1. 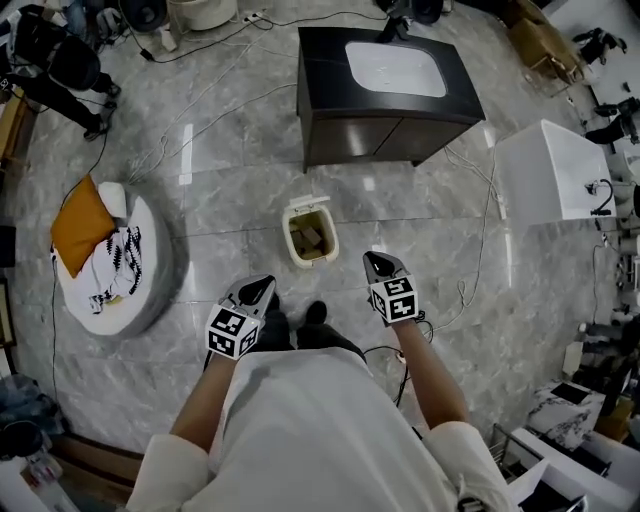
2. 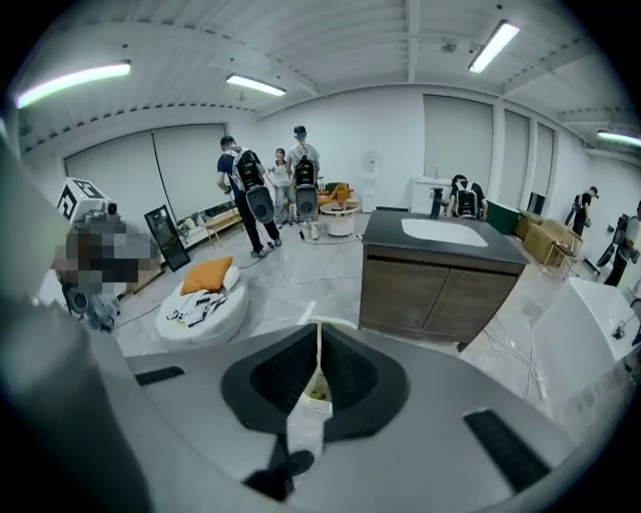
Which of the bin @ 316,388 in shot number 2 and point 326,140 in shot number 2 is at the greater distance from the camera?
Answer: The more distant is point 326,140 in shot number 2.
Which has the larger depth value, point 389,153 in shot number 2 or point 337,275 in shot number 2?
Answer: Point 389,153 in shot number 2, I'd say.
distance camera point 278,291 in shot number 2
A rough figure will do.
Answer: Somewhere near 1.5m.
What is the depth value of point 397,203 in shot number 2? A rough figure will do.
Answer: About 3.1m.
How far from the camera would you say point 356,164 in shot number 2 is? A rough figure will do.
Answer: Close to 3.0m.
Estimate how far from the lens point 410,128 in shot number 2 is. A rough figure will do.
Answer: Roughly 2.2m from the viewpoint.
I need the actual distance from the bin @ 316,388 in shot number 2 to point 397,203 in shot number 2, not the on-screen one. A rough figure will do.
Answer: They're about 3.5m apart.
